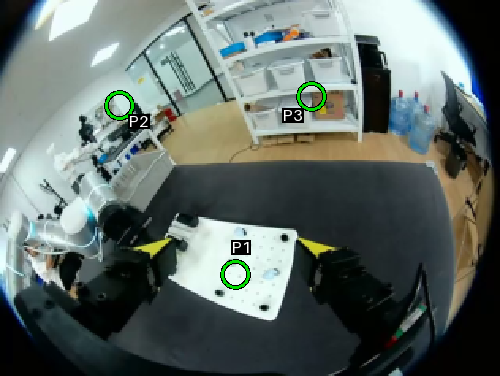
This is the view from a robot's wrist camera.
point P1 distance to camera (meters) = 0.25
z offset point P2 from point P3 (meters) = 1.98
